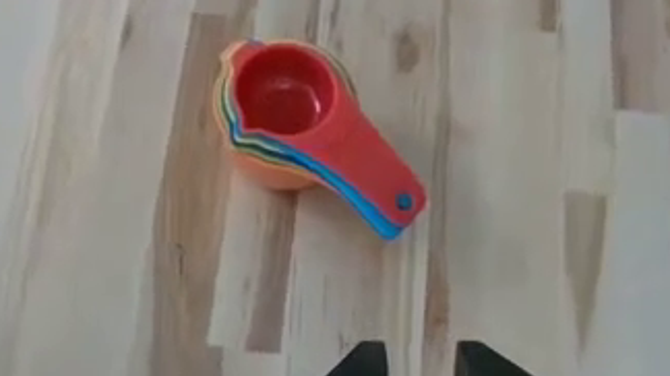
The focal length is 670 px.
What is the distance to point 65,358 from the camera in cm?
39.3

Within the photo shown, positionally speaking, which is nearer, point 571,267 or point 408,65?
point 571,267

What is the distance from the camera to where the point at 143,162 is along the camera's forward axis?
444 mm

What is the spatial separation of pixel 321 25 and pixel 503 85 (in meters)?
0.138

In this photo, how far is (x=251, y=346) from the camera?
406 millimetres

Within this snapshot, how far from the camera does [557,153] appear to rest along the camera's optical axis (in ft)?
1.559

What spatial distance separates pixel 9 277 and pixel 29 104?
11.7cm

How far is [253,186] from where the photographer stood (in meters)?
0.444

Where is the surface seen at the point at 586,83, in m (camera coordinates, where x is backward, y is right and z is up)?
(-0.499, 0.187, 0.077)

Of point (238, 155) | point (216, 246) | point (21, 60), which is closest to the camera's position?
point (238, 155)

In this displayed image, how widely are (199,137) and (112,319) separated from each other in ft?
0.429

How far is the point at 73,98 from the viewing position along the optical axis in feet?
1.496

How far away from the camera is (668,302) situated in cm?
44.1

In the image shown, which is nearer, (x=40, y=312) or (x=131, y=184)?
(x=40, y=312)

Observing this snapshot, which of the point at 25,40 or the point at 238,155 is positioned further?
the point at 25,40

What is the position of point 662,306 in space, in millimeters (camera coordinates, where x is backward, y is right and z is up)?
(-439, 224, -81)

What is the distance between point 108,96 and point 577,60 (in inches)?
13.29

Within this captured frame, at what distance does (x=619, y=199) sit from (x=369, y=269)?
188 millimetres

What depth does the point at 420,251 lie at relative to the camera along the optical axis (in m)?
0.438

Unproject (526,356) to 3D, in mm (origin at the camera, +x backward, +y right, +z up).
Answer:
(-418, 124, -109)

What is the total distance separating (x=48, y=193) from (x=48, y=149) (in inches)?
1.18

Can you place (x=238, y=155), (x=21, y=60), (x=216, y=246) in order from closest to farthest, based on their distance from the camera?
(x=238, y=155) < (x=216, y=246) < (x=21, y=60)

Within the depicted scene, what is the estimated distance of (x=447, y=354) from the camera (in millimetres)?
414
